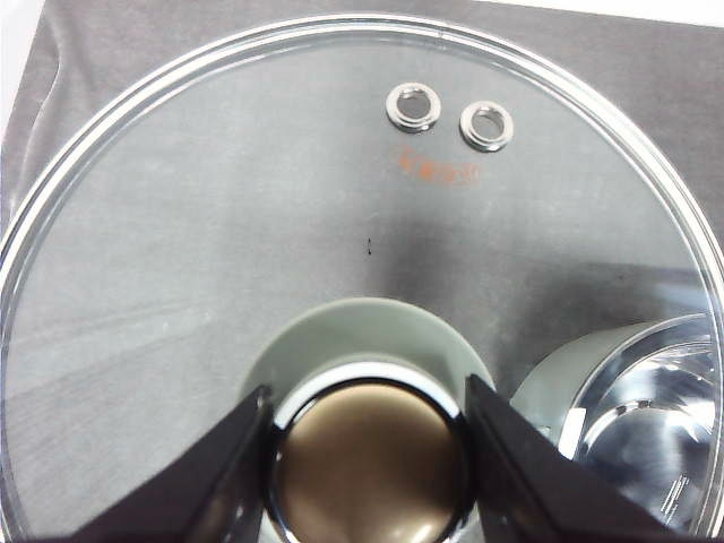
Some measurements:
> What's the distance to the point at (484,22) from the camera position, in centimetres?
Close to 55.9 centimetres.
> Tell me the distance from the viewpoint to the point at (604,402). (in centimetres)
32.4 centimetres or so.
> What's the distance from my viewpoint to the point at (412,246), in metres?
About 0.484 metres from the camera.
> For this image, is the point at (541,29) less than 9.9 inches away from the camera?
nope
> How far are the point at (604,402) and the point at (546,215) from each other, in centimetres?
Somewhere around 22.2 centimetres.
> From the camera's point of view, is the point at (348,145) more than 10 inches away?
yep
